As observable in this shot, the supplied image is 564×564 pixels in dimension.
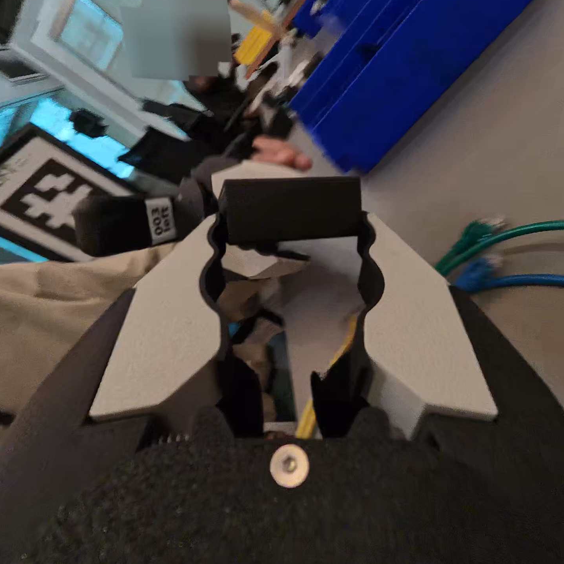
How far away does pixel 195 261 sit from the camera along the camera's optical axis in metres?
0.102

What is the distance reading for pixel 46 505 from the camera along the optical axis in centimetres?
5.5

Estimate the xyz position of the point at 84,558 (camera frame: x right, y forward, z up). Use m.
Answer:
(-0.025, 0.047, -0.035)

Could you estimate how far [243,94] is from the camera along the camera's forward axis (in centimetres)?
200.0

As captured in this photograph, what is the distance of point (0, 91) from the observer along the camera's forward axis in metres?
3.399

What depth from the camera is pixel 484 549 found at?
4.5 centimetres

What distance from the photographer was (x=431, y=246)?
0.916 ft

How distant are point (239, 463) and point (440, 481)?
1.21 inches

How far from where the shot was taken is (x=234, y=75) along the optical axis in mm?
2005

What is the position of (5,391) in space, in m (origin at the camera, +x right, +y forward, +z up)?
(-0.301, 0.382, -0.114)

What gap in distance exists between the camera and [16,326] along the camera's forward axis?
41.7cm

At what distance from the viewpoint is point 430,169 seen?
0.323 meters

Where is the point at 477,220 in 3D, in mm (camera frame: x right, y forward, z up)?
(154, 236, 50)
